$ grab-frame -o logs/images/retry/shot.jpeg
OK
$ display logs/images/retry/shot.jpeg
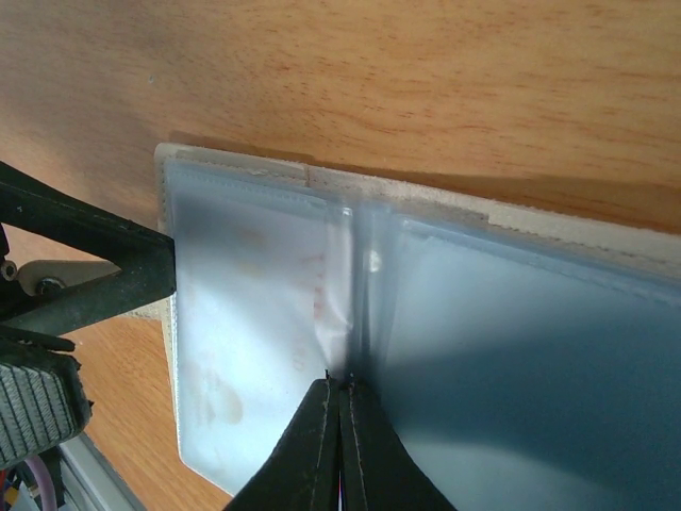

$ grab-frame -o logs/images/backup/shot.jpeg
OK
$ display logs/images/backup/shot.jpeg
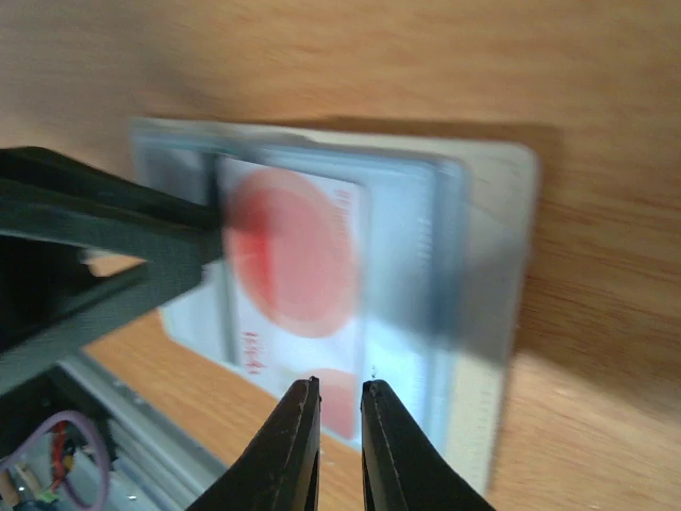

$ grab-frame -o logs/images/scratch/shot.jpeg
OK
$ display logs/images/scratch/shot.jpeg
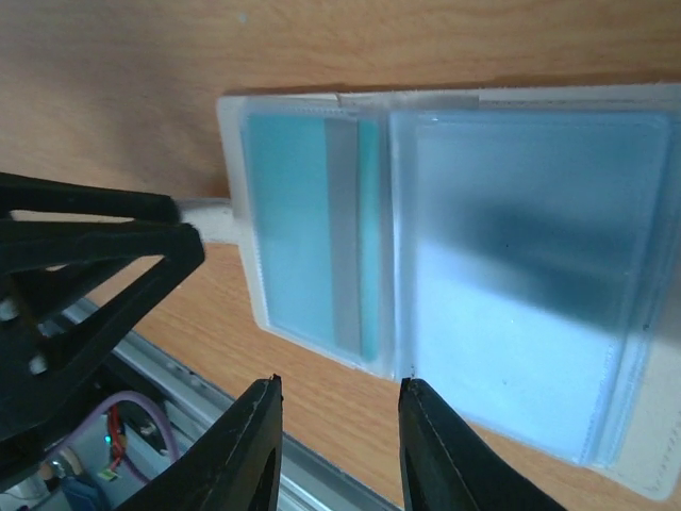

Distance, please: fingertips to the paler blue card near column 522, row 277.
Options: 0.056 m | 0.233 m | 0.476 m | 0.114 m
0.056 m
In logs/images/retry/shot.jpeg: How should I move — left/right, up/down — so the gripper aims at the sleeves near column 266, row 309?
0.018 m left, 0.015 m up
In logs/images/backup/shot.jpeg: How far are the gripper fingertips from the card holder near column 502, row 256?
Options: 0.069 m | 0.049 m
0.049 m
